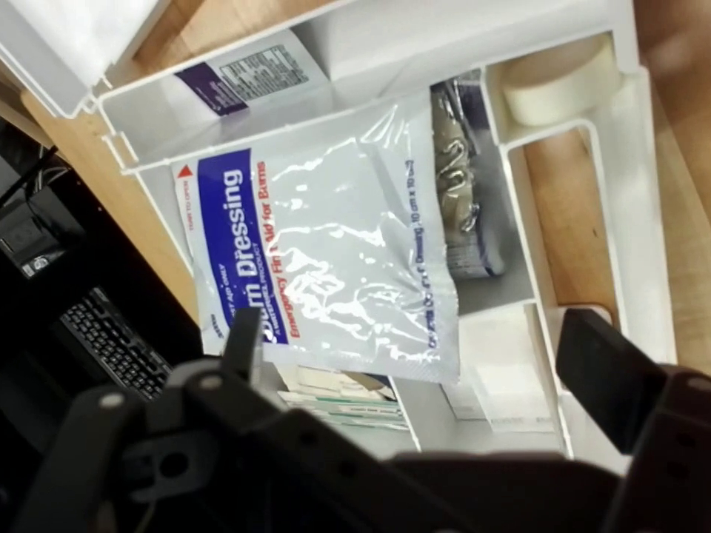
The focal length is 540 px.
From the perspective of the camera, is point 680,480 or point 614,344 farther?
point 614,344

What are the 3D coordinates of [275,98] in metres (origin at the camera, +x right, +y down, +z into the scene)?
(-0.035, -0.074, 0.236)

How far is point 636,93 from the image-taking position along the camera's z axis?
16.5 cm

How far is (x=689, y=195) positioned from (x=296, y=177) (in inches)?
5.74

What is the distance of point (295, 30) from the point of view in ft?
0.718

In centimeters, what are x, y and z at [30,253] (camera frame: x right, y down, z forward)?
(-54.0, -2.2, 86.6)

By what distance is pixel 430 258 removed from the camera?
21.9cm

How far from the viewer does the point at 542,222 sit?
0.759 ft

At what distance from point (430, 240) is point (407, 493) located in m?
0.145

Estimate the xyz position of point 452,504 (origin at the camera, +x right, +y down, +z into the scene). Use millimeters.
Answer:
(14, 35, 81)

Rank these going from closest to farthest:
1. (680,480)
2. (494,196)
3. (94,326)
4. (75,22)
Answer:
1. (680,480)
2. (494,196)
3. (75,22)
4. (94,326)

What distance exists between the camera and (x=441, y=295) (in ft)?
0.731

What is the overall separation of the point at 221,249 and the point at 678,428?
20.0 centimetres

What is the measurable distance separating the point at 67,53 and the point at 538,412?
29.0 centimetres

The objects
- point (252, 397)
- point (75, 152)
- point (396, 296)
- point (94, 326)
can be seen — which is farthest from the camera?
point (94, 326)

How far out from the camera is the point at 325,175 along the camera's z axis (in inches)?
8.50

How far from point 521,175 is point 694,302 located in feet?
0.304

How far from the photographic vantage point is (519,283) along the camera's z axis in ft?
0.710

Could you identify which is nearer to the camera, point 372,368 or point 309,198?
point 309,198

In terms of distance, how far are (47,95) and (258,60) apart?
0.395 ft

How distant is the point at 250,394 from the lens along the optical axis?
108mm

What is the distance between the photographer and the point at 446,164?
0.194 metres

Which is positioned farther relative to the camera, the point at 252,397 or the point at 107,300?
the point at 107,300
